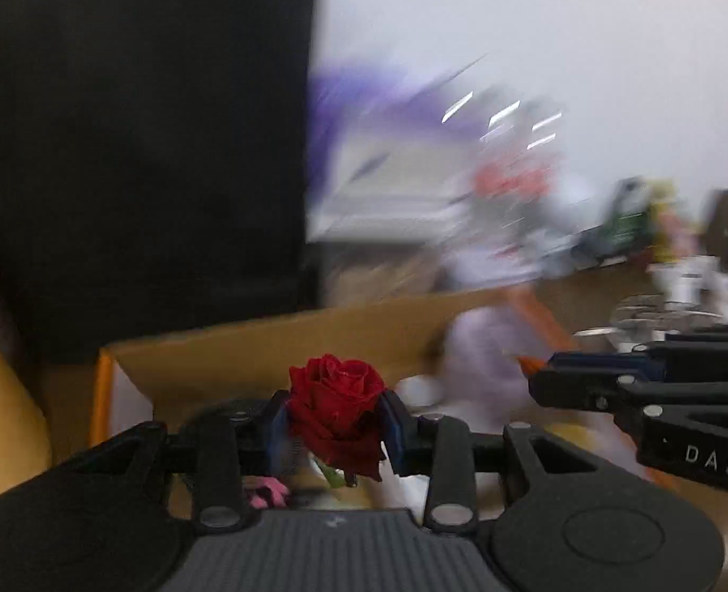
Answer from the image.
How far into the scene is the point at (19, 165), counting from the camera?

17.6 cm.

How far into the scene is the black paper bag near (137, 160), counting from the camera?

21.1 cm.

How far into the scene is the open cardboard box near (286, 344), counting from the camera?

27.2 cm.

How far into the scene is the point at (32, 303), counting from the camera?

23.3 cm.

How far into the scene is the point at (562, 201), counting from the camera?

44.1 cm.

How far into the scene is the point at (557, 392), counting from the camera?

17.3 cm.

